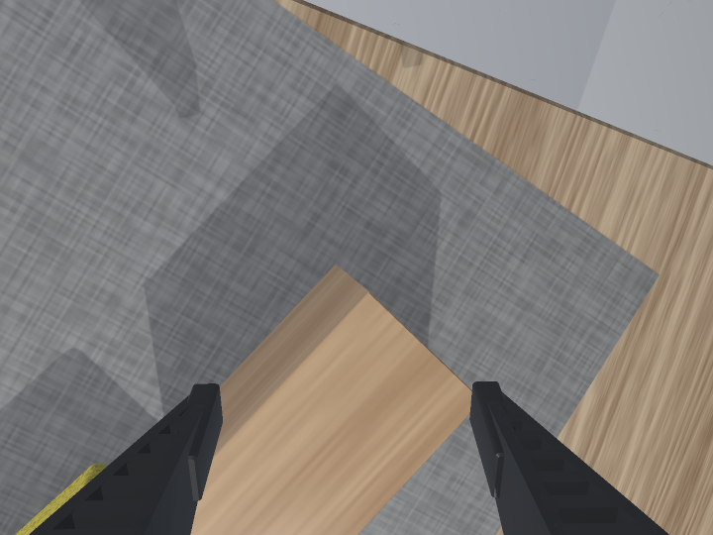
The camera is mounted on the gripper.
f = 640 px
> Which is at a greater distance from the camera, the point at 150,152 or the block at pixel 327,419?
the point at 150,152
> Estimate the distance between the camera and the point at 602,264.
25.1 centimeters
> The point at 150,152 to the point at 252,444, how far?
10.0 centimeters
> distance camera the point at 265,82
21.4 centimeters
> I'm checking: the point at 185,32 further than 30 centimeters from the camera? True or false?
false
